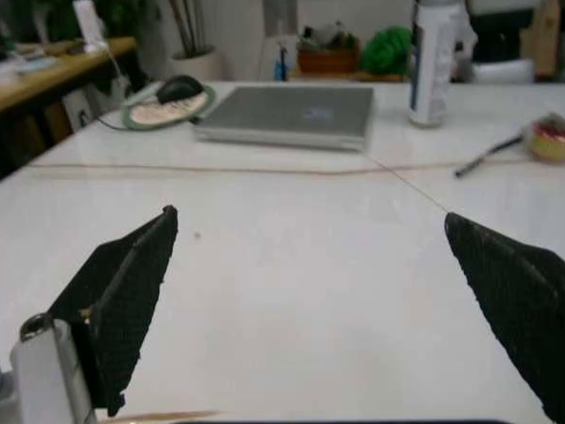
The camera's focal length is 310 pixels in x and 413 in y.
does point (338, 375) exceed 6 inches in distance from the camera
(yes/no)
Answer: yes
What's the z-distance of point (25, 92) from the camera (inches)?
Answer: 43.6 inches
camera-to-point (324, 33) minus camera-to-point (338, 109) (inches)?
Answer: 54.1 inches
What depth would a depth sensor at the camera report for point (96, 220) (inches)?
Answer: 17.2 inches
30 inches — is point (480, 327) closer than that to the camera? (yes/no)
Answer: yes
